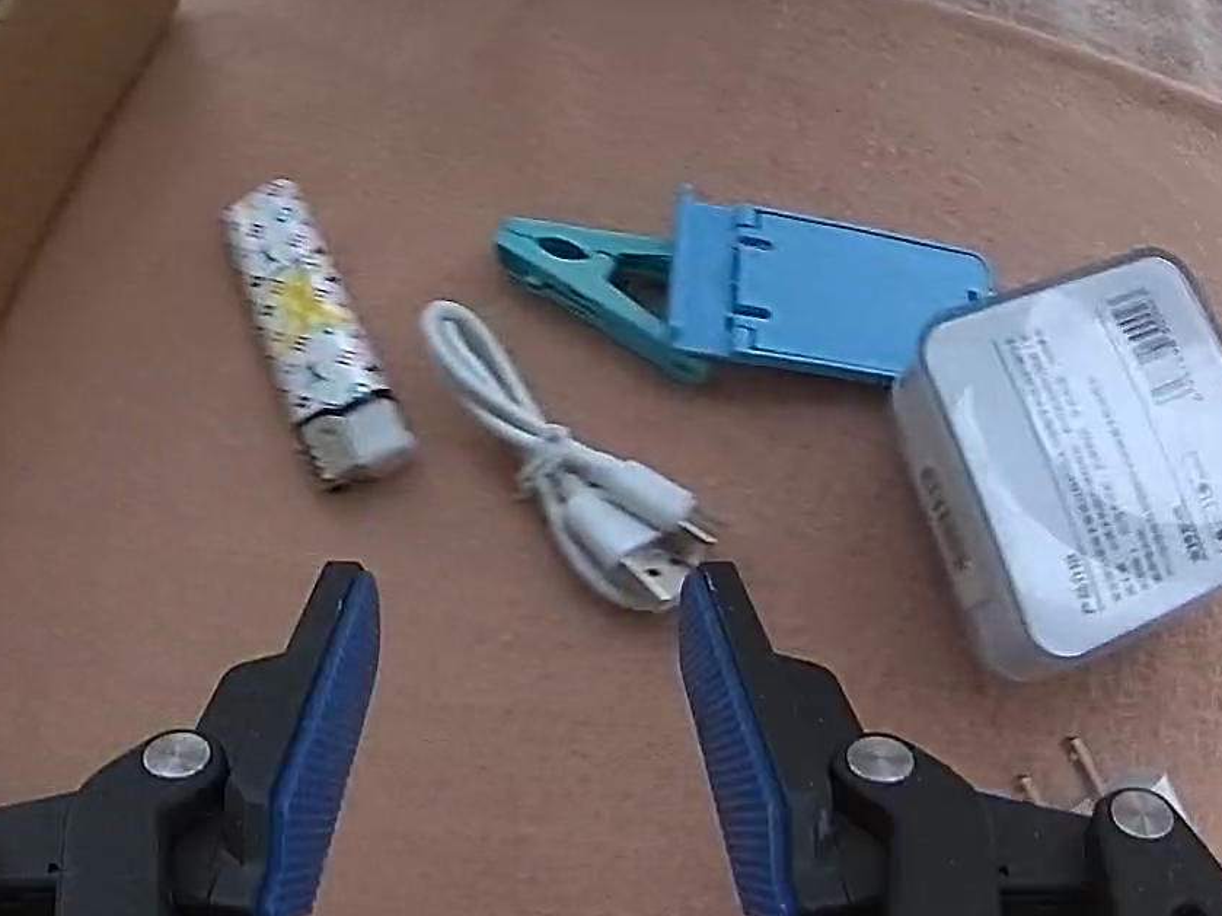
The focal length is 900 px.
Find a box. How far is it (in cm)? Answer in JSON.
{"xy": [13, 160], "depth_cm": 21.6}
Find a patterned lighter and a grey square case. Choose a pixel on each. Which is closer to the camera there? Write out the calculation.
Patterned lighter: at (312, 350), depth ≈ 20.2 cm
Grey square case: at (1098, 459), depth ≈ 13.8 cm
Comparison: 13.8 < 20.2
Closer: grey square case
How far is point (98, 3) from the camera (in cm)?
23.2
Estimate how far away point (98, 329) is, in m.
0.23
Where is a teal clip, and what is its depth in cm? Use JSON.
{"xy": [596, 277], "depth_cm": 19.8}
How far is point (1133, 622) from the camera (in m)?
0.12
